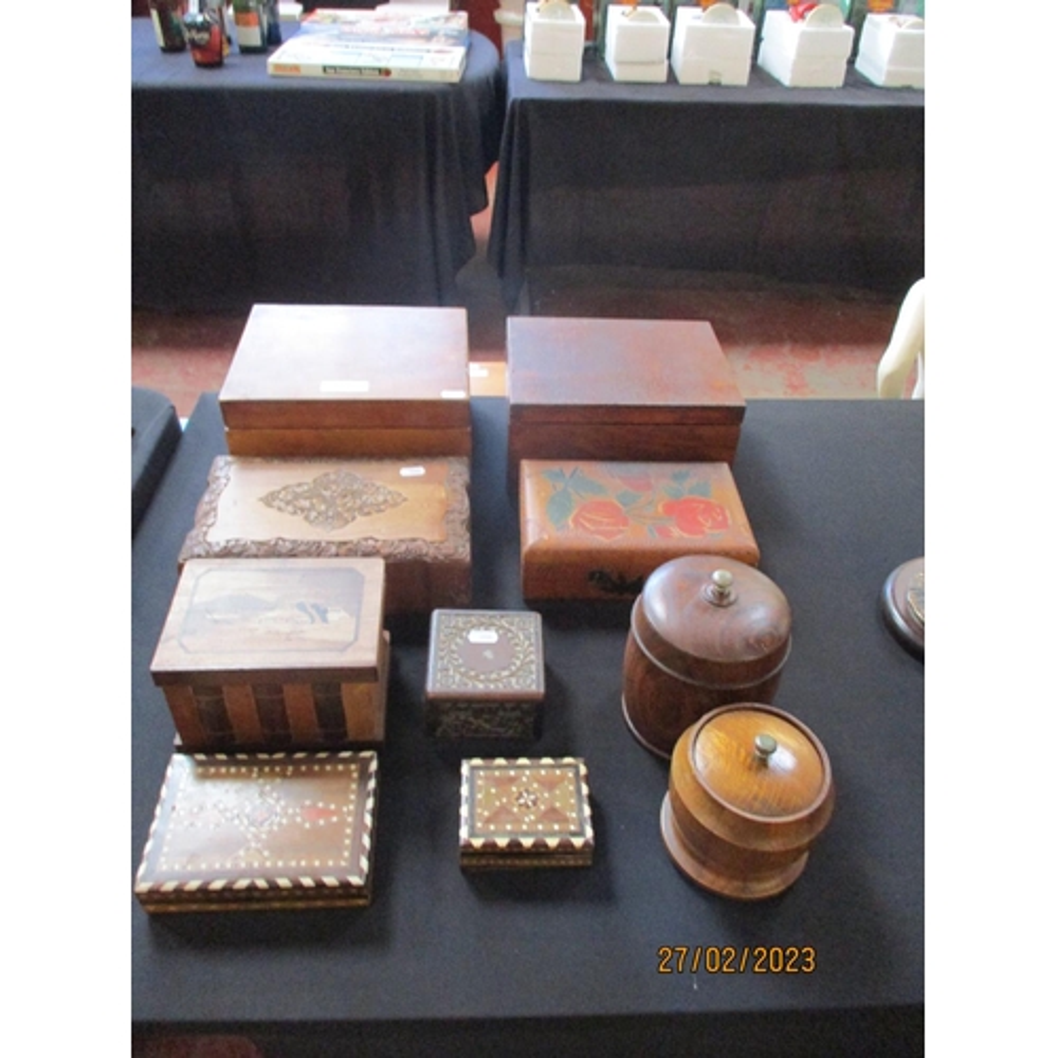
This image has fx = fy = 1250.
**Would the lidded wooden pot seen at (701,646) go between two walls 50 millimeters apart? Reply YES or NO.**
NO.

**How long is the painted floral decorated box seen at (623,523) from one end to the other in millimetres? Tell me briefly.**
It measures roughly 197 millimeters.

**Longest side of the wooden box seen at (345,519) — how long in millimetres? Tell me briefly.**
Probably 235 millimeters.

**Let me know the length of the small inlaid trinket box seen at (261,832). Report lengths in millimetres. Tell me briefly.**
I'd put the small inlaid trinket box seen at (261,832) at 162 millimeters.

